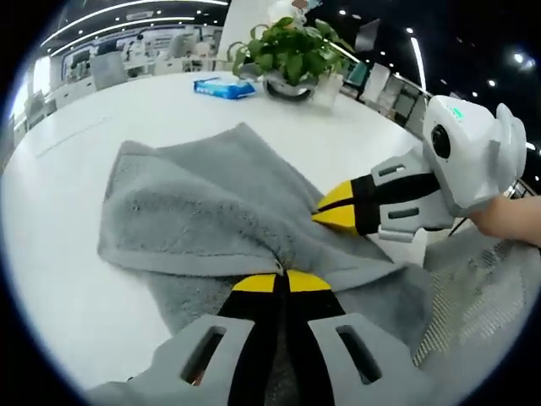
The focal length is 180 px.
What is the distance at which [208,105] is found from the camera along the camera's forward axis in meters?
0.353

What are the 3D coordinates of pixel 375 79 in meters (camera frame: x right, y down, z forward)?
(2.947, -3.537, 3.931)

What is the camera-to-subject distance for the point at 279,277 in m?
0.110

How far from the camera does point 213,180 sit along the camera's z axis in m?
0.165

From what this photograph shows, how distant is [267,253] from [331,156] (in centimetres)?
22.6

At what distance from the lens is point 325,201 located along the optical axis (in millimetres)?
170

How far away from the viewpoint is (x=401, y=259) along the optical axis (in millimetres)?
165

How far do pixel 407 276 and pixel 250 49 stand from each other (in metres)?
0.629

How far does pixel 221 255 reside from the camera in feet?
0.359

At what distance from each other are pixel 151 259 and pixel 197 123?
0.832 feet

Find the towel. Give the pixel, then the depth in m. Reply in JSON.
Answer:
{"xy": [203, 211], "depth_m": 0.118}

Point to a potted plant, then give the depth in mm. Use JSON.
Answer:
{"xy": [292, 56], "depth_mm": 377}

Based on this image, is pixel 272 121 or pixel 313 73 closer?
pixel 272 121

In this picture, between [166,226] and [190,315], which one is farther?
[166,226]

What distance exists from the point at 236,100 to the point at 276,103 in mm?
118

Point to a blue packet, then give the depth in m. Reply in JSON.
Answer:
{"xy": [224, 87], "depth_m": 0.398}

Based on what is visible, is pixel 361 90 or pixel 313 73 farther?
pixel 361 90

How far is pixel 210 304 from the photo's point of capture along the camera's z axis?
0.301 ft

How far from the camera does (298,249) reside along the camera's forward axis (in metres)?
0.128

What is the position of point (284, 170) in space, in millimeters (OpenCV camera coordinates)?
(7, -29, 193)

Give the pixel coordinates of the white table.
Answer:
[76, 169]
